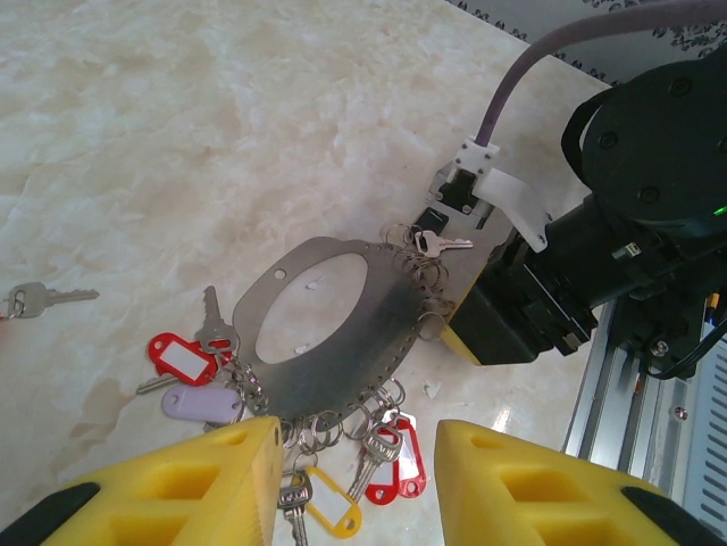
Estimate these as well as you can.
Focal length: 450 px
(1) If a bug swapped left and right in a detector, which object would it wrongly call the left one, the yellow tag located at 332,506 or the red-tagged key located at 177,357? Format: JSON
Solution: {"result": "the yellow tag"}
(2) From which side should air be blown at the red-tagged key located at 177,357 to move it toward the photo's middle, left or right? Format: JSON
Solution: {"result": "left"}
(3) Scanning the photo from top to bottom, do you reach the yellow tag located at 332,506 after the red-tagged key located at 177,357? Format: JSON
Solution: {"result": "yes"}
